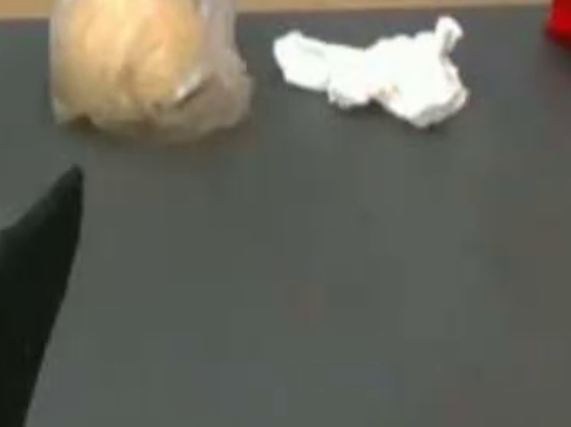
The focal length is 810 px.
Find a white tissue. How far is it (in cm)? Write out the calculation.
Position in the image: (406, 73)
Edges: (298, 86), (455, 69)
Size in the image = √((455 - 298)² + (86 - 69)²) = 158 px
Actual size ≈ 8.6 cm
Depth = focal length × actual size / size in the image = 810 × 8.6 / 158 = 44.1 cm
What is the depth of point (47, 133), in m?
0.384
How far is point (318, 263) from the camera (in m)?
0.319
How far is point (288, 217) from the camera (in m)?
0.343
